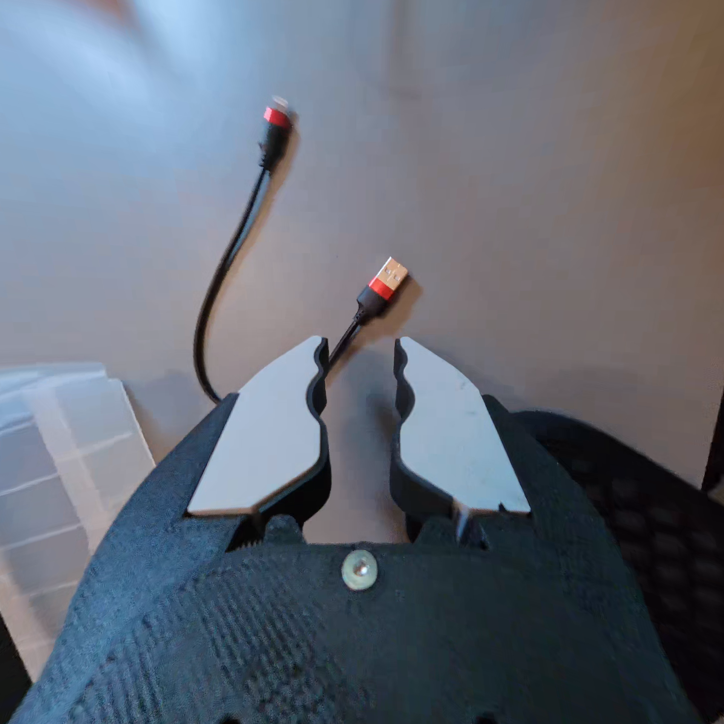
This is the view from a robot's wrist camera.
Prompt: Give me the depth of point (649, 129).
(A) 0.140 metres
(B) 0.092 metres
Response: (A)

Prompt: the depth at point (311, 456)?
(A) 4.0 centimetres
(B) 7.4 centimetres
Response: (B)

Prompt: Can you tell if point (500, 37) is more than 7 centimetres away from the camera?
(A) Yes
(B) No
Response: (A)

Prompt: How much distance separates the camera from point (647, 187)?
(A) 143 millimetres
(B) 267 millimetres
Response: (A)

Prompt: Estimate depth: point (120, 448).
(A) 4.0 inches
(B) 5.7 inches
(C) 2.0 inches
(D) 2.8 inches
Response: (B)

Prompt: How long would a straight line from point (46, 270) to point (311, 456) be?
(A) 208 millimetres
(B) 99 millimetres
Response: (A)

